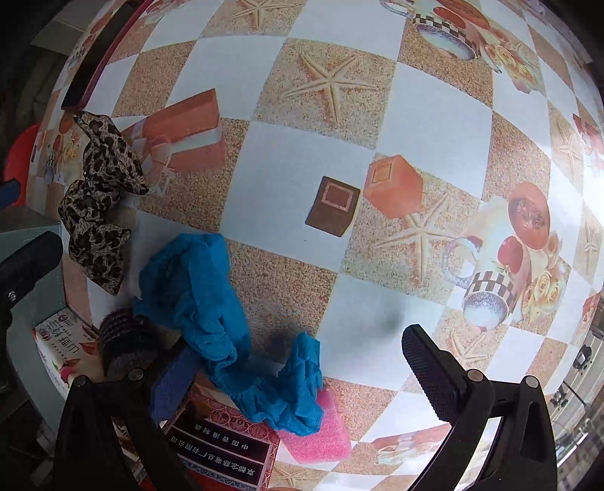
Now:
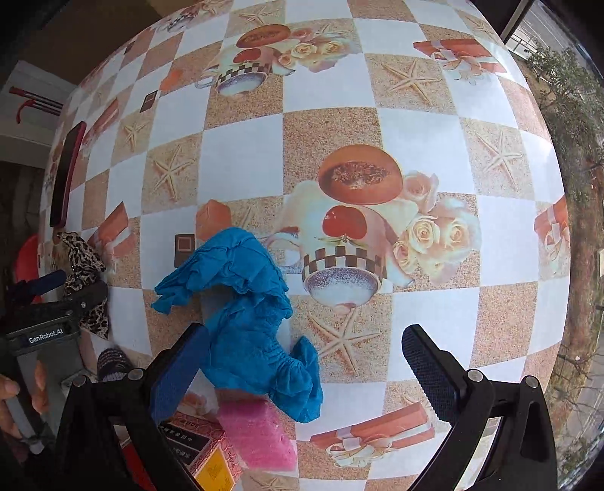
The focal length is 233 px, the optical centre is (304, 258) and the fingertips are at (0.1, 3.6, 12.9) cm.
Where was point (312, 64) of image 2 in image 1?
[513, 77]
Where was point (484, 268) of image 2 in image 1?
[553, 324]
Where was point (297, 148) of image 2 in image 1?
[500, 158]
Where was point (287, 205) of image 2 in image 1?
[481, 213]
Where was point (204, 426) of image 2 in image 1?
[256, 426]
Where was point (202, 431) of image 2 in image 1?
[256, 433]
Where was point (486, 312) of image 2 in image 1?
[538, 356]
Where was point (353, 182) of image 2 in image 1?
[526, 220]
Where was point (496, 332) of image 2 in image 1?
[535, 373]
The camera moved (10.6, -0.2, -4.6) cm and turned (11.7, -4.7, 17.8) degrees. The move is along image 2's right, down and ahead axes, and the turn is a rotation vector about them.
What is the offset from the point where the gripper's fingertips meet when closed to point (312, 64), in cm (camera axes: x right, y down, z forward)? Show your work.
In image 1: (513, 77)
Lens distortion: too large to triangulate
Depth by eye ≈ 13.6 cm
Right of the camera ≈ 0.6 cm
Down from the camera ≈ -15.2 cm
Offset = (right, down, depth) - fingertips = (0.6, -15.2, 13.6) - (0.1, 3.6, 12.9) = (0.5, -18.8, 0.7) cm
Would closing now pinch that exact spot? no
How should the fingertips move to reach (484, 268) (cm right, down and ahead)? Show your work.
In image 1: (553, 324)
Lens distortion: too large to triangulate
Depth by eye ≈ 12.3 cm
Right of the camera ≈ 12.2 cm
Down from the camera ≈ 0.7 cm
Offset = (right, down, depth) - fingertips = (12.2, 0.7, 12.3) - (0.1, 3.6, 12.9) = (12.1, -2.9, -0.6) cm
Would closing now pinch that exact spot? no
